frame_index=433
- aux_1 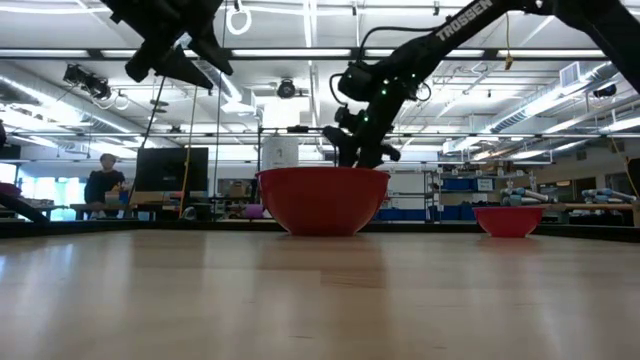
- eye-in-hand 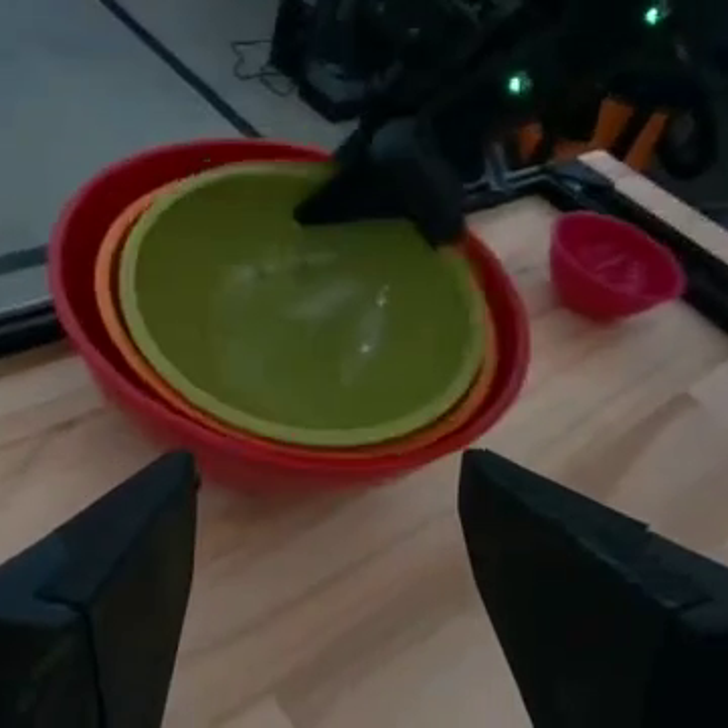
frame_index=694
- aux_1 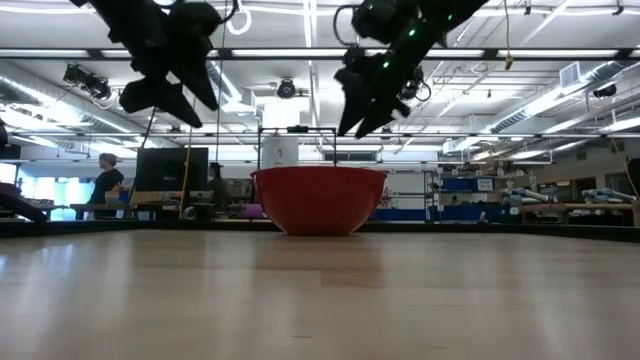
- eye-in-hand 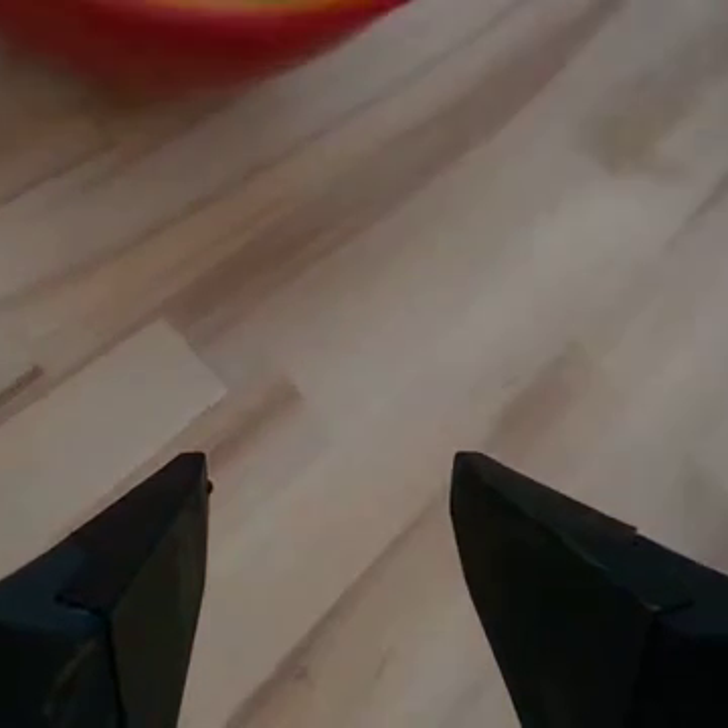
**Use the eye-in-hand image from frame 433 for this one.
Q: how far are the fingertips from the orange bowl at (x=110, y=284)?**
25.4 cm.

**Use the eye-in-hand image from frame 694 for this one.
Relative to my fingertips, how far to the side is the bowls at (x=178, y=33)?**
4.1 cm left.

